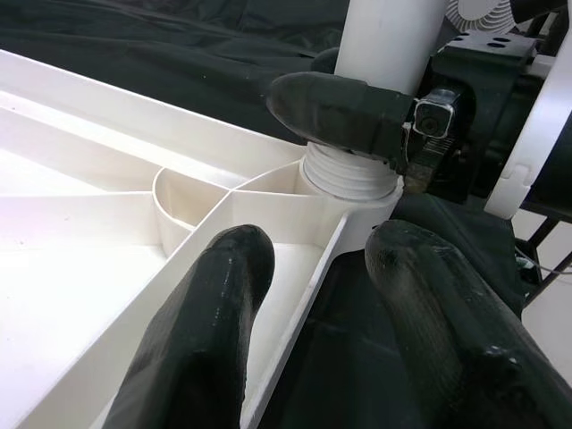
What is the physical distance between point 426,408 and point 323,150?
0.438 ft

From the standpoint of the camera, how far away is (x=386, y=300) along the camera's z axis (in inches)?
3.34

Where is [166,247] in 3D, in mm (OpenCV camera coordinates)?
(-63, 17, 189)

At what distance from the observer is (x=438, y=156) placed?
0.130 meters

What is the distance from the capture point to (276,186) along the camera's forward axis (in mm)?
201

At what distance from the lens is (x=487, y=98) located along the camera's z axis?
12.1 centimetres

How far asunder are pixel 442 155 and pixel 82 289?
16.9 centimetres

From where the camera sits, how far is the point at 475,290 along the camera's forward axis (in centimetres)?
6.5

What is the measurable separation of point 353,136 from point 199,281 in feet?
0.328

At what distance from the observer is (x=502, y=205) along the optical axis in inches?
4.99

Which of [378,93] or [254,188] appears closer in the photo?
[378,93]

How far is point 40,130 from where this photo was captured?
8.99 inches

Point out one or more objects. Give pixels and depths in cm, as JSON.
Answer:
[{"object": "threaded collar", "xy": [348, 174], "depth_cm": 18.2}]

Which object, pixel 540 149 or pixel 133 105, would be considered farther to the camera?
pixel 133 105

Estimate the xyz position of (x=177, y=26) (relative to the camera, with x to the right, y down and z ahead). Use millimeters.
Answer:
(-175, -295, 572)

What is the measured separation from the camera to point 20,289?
0.561ft

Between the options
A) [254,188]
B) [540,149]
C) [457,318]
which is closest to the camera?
[457,318]
